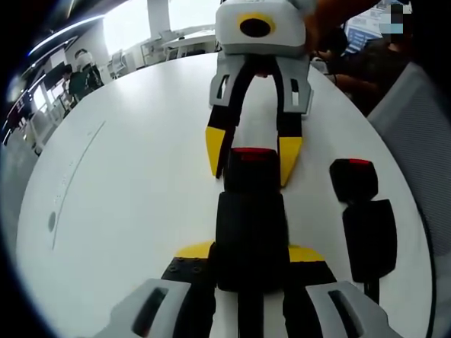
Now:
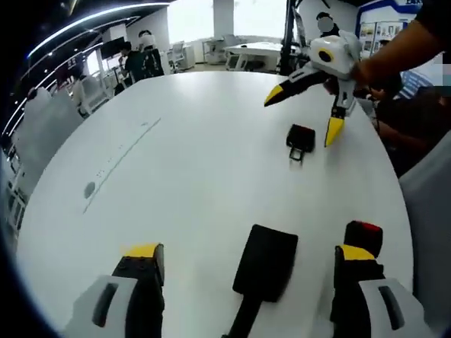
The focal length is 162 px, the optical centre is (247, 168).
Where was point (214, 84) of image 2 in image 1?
[154, 75]
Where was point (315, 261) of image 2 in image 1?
[312, 219]
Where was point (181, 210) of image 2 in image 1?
[137, 206]
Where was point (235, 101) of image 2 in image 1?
[176, 83]
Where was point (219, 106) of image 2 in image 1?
[161, 91]
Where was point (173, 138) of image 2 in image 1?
[118, 135]
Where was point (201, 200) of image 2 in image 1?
[156, 187]
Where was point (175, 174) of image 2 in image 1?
[124, 169]
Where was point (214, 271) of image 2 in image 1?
hidden
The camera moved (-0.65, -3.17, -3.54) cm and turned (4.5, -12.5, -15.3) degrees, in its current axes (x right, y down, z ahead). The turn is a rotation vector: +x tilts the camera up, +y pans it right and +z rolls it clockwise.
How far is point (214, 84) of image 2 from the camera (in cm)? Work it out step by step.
Same point in image 1: (154, 75)
Lens distortion: too large to triangulate
Estimated depth ≈ 52.0 cm
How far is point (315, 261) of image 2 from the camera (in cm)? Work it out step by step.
Same point in image 1: (312, 219)
Lens distortion: too large to triangulate
Estimated depth ≈ 15.5 cm
